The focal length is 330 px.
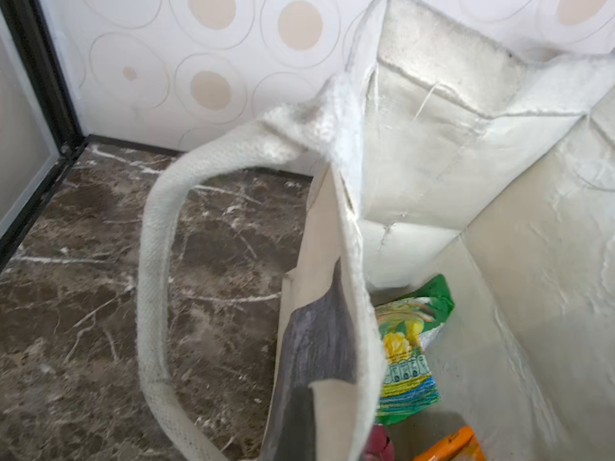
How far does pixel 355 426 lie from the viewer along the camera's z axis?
65mm

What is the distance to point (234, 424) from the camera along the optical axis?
336 mm

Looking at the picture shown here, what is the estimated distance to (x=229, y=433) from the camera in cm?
33.1

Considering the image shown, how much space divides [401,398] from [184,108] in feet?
1.539

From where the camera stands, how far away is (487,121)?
0.532ft

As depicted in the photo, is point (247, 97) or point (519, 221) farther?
point (247, 97)

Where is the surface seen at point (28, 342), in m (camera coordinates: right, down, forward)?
(-0.275, 0.102, 0.339)

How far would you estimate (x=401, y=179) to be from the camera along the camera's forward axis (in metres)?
0.206

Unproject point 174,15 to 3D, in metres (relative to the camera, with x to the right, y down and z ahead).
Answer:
(-0.168, -0.254, 0.415)

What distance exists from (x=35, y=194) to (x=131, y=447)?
37.3 cm

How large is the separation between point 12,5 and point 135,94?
0.150 m

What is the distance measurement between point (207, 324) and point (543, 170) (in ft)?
1.141

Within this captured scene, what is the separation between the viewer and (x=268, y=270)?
0.444 m

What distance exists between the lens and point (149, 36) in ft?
1.423

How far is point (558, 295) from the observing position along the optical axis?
22.9 cm

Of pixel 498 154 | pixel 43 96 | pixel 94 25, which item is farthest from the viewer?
pixel 43 96

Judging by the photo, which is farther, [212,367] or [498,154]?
[212,367]

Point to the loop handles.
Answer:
(153,279)
